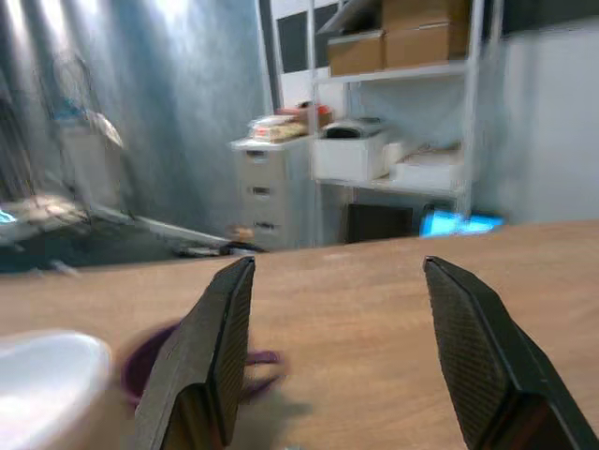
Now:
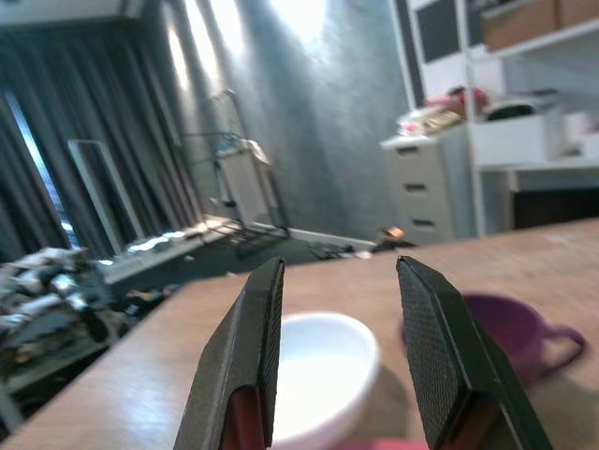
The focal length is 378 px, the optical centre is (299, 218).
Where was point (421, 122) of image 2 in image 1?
[270, 128]
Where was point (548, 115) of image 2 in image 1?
[373, 142]
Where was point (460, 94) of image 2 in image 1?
[306, 109]
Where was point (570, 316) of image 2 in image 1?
[318, 328]
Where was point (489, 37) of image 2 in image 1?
[331, 62]
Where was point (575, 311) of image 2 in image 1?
[323, 324]
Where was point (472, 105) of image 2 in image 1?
[314, 121]
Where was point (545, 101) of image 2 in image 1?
[371, 129]
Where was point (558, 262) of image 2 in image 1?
[331, 277]
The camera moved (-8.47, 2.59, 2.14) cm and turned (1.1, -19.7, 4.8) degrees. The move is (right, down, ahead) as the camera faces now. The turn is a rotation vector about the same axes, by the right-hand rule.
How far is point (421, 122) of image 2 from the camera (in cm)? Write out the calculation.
Same point in image 1: (270, 128)
Lens distortion: small
Corrected for the turn = (270, 128) rotated by (-1.1, 19.7, -4.8) degrees = (395, 130)
Shift in x = 395 − 421 = -26 px
Pixels from centre = 395 − 299 = 96 px
Depth = (focal length × move right − pixels from centre × move ahead) / shift = (378 × (-8.47) − 96 × 2.14) / (-26) = (-3201.66 − 205.44) / (-26) = -3407.1 / (-26) = 131.0 cm
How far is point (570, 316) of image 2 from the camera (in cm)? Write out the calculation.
Same point in image 1: (318, 328)
Lens distortion: small
Corrected for the turn = (318, 328) rotated by (-1.1, 19.7, -4.8) degrees = (467, 338)
Shift in x = 467 − 570 = -103 px
Pixels from centre = 467 − 299 = 168 px
Depth = (focal length × move right − pixels from centre × move ahead) / shift = (378 × (-8.47) − 168 × 2.14) / (-103) = (-3201.66 − 359.52) / (-103) = -3561.18 / (-103) = 34.6 cm
